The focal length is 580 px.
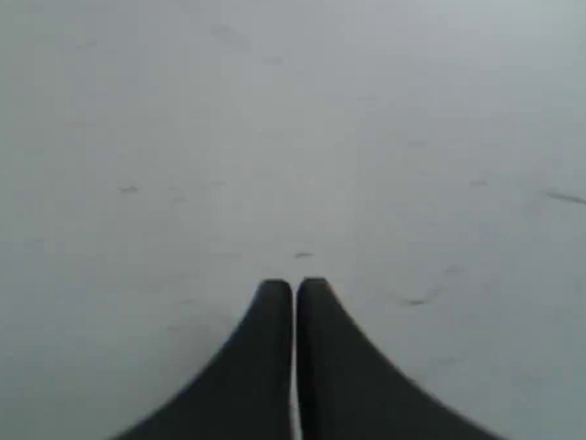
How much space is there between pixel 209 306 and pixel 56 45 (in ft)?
0.250

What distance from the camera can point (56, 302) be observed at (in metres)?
0.151

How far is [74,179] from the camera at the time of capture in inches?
5.76

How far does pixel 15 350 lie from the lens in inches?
5.92

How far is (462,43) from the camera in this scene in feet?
0.491

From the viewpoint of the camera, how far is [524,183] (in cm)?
15.6

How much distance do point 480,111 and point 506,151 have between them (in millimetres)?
13

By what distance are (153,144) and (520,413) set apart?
0.123m

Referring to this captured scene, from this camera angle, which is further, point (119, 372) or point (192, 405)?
point (119, 372)

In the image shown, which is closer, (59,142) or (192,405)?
(192,405)

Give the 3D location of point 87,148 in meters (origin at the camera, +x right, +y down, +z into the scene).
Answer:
(-0.052, -0.018, 0.146)

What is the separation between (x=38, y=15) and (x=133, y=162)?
0.042 m

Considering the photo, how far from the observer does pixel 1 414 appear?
15.3 centimetres

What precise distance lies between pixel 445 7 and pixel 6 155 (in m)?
0.117

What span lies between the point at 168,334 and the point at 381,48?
9.3cm

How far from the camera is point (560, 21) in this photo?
151mm

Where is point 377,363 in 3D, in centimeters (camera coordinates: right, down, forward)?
(1.2, 2.0, 8.5)

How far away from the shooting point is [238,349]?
3.48 inches

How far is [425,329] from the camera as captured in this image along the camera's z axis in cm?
16.0

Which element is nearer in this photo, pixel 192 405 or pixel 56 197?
pixel 192 405

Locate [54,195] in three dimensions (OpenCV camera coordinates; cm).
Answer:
(-6.0, -0.6, 14.7)
